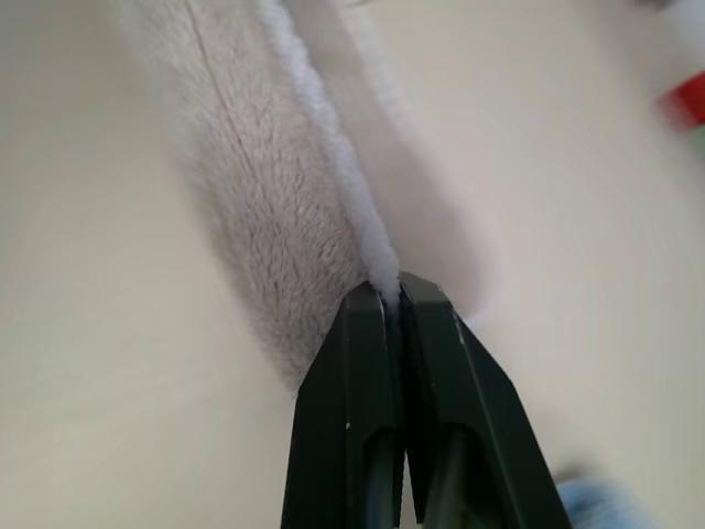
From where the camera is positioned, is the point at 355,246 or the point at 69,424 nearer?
the point at 355,246

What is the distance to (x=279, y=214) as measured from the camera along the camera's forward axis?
0.329 ft

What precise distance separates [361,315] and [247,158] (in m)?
0.05

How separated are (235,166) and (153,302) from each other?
0.07m

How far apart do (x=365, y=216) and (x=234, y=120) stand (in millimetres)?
39

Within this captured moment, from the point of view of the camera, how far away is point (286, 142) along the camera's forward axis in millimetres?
102

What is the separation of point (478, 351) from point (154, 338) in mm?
122

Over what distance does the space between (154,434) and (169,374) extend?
0.02 meters

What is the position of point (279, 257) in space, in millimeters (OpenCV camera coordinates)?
(-16, -2, 100)

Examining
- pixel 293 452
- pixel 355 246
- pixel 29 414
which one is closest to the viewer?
pixel 293 452

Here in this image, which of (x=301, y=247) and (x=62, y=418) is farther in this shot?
(x=62, y=418)

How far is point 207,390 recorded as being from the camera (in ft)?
0.50

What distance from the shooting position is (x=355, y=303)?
0.08 metres

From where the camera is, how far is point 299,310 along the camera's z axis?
0.323ft

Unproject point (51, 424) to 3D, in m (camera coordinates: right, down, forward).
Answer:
(-0.093, 0.050, 0.134)

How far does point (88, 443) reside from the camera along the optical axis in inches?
5.36

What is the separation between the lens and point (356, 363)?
0.218ft

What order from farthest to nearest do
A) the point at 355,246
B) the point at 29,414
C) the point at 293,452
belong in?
the point at 29,414, the point at 355,246, the point at 293,452

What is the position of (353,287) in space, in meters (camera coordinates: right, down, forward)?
(0.001, 0.005, 0.095)

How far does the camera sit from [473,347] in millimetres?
70

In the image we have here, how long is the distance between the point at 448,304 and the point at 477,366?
0.043 ft

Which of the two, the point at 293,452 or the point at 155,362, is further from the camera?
the point at 155,362

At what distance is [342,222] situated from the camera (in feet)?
0.32
